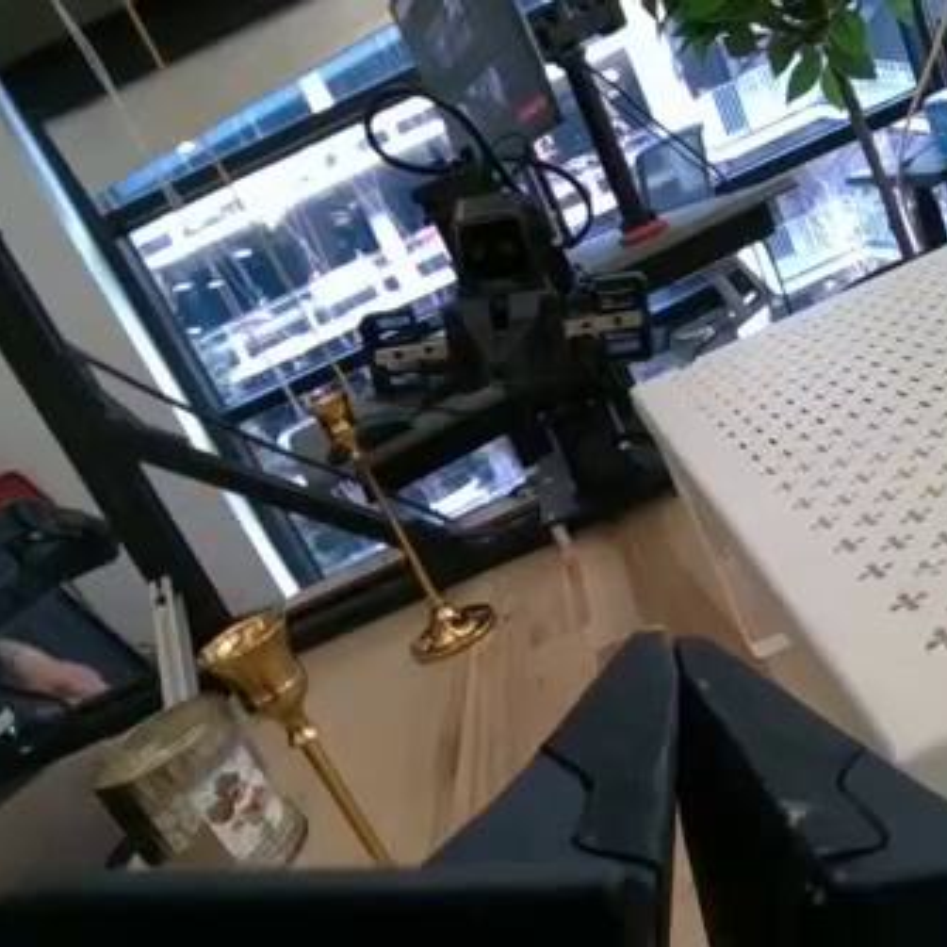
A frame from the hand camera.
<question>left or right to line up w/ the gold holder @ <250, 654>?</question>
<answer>left</answer>
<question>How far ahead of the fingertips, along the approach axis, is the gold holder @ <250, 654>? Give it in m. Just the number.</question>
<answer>0.180</answer>
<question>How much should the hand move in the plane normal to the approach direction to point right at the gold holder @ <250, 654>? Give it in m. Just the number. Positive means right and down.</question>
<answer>[-0.131, 0.101]</answer>
